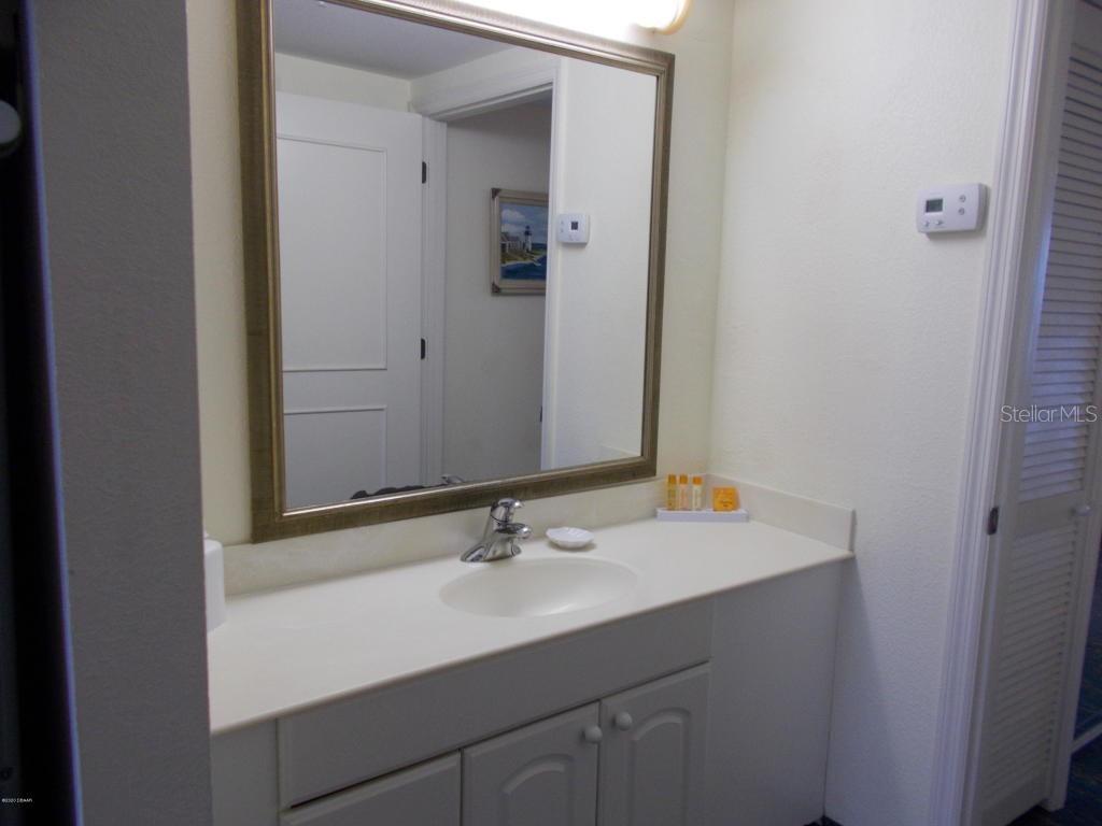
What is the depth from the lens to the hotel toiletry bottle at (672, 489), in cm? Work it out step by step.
Edge pixels: (671, 473), (673, 510)
Physical size parallel to the image plane ≈ 10.6 cm
Size in pixels = √((673 - 671)² + (510 - 473)²) = 37 px
Focal length ≈ 830 px
Depth = focal length · physical size / size in pixels = 830 · 10.6 / 37 = 237.8 cm
